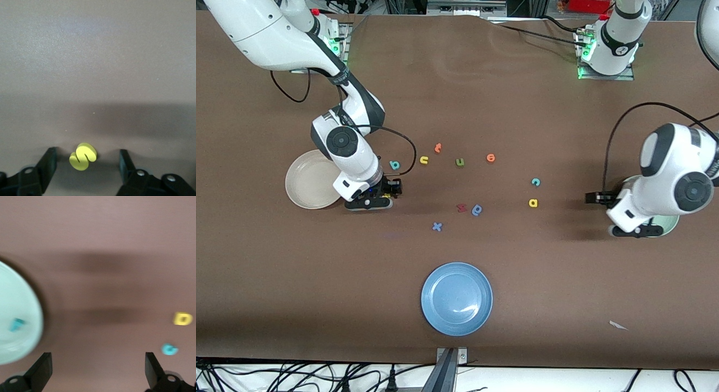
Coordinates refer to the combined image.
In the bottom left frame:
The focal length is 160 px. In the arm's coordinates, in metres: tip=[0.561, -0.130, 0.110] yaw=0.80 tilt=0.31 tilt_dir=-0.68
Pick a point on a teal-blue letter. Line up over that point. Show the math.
Teal-blue letter: pixel (16, 324)
Going straight down, the gripper lands at: (100, 305)
Error right in the picture: about -0.142 m
Error up in the picture: about -0.024 m
Picture right, in the arm's axes = (cos(yaw), sin(yaw)) = (cos(0.80), sin(0.80)) = (0.697, 0.717)
Picture up, in the arm's axes = (-sin(yaw), cos(yaw)) = (-0.717, 0.697)
Move = error right * picture right + error up * picture up = -0.142 * (0.697, 0.717) + (-0.024) * (-0.717, 0.697) = (-0.082, -0.119) m
Goal = tip + move = (0.561, -0.130) + (-0.082, -0.119) = (0.479, -0.249) m
Distance to move = sqrt((-0.082)^2 + (-0.119)^2) = 0.145 m
Already lined up (within 0.02 m)? 0.145 >= 0.02, so no
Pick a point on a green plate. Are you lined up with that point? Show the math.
Green plate: pixel (1, 306)
Going straight down, the gripper lands at: (100, 305)
Error right in the picture: about -0.163 m
Error up in the picture: about 0.008 m
Picture right, in the arm's axes = (cos(yaw), sin(yaw)) = (cos(0.80), sin(0.80)) = (0.697, 0.717)
Picture up, in the arm's axes = (-sin(yaw), cos(yaw)) = (-0.717, 0.697)
Move = error right * picture right + error up * picture up = -0.163 * (0.697, 0.717) + 0.008 * (-0.717, 0.697) = (-0.119, -0.111) m
Goal = tip + move = (0.561, -0.130) + (-0.119, -0.111) = (0.442, -0.241) m
Distance to move = sqrt((-0.119)^2 + (-0.111)^2) = 0.163 m
Lined up (within 0.02 m)? 0.163 >= 0.02, so no
